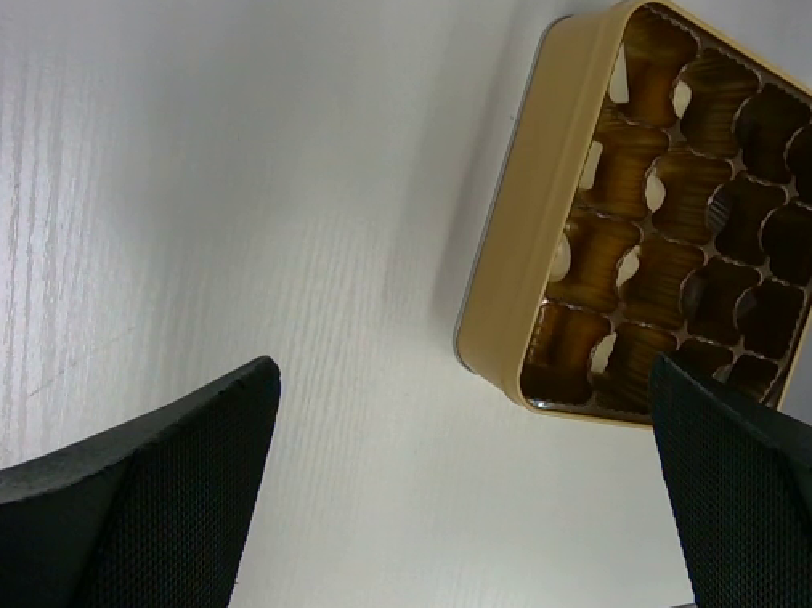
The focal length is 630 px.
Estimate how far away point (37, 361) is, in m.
0.228
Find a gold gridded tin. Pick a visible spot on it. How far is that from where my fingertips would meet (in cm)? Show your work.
Where the fingertips would meet: at (457, 362), depth ≈ 14.9 cm
Gold gridded tin: at (700, 263), depth ≈ 30.2 cm
Forward = object depth − fingertip depth = 30.2 − 14.9 = 15.3 cm
Right of the fingertips ≈ 11.5 cm
Down from the fingertips ≈ -2.8 cm
Straight-line distance = √(forward² + right² + down²) = √(15.3² + 11.5² + (-2.8)²) = 19.3 cm
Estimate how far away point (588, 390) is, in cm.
29.3
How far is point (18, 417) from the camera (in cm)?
22.9
